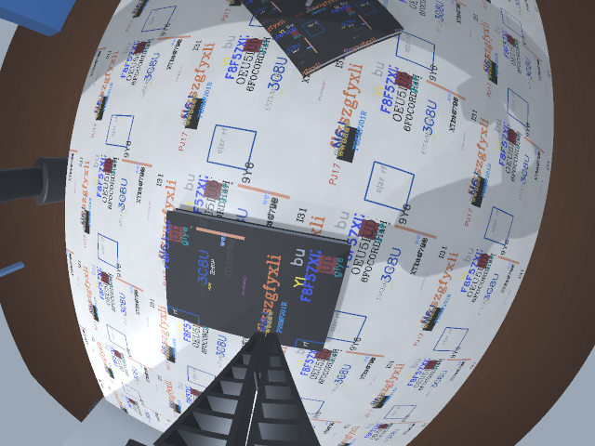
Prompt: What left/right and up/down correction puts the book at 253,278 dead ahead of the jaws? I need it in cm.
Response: 2.9 cm left, then 0.0 cm up

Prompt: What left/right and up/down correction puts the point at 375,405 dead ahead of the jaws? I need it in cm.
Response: 14.7 cm right, then 25.0 cm down

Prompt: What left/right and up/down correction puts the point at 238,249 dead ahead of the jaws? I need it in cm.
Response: 4.3 cm left, then 3.2 cm up

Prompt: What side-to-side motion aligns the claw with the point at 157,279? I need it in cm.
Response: 17.0 cm left

